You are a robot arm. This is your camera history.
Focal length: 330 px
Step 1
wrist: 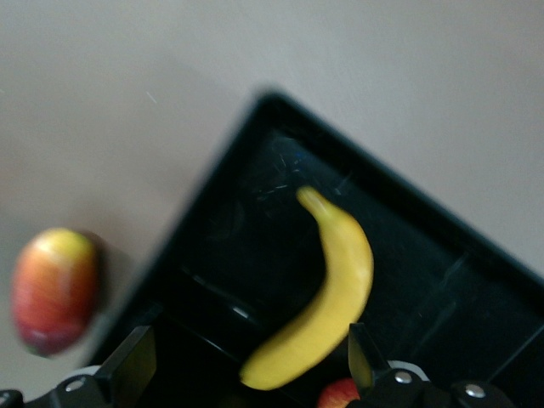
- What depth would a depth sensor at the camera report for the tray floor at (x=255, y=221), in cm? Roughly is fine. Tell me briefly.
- Close to 30 cm.
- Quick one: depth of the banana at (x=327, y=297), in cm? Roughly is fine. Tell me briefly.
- 27 cm from the camera.
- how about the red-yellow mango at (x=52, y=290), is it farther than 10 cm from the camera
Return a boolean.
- true
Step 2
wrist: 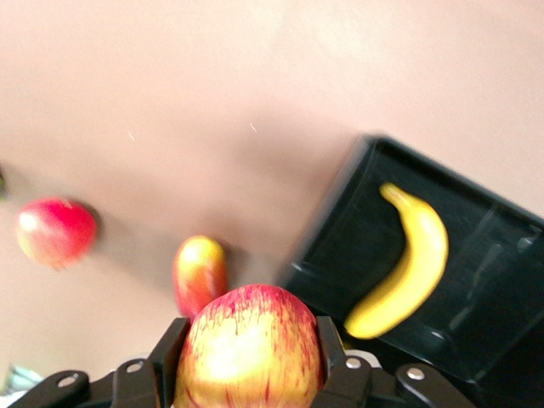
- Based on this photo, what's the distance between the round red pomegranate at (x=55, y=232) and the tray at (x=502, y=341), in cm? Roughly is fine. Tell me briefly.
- Estimated: 55 cm.
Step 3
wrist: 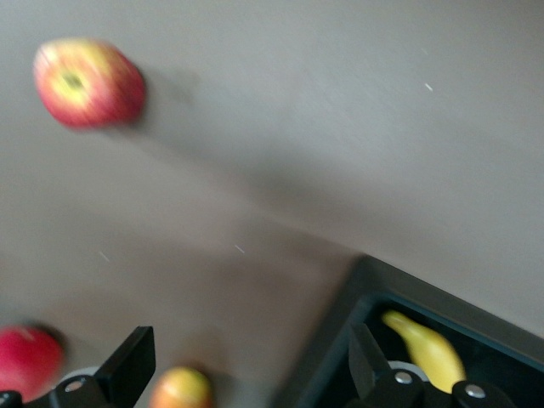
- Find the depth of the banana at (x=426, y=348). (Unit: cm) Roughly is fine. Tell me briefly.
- Close to 30 cm.
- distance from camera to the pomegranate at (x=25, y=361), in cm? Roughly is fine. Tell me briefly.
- Depth: 32 cm.
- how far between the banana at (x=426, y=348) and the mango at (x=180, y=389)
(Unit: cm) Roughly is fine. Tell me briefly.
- Roughly 24 cm in a straight line.
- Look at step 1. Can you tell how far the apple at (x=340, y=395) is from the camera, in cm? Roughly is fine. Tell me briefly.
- About 31 cm from the camera.
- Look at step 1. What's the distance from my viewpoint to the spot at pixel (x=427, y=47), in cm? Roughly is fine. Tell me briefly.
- Looks like 26 cm.
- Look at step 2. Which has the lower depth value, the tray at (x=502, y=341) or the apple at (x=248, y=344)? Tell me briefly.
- The apple.
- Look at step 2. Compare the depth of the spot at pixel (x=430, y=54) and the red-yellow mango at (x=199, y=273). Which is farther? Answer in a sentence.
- The red-yellow mango at (x=199, y=273) is deeper.
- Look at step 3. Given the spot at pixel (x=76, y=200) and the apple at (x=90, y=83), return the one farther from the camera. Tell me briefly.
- Looks like the spot at pixel (x=76, y=200).
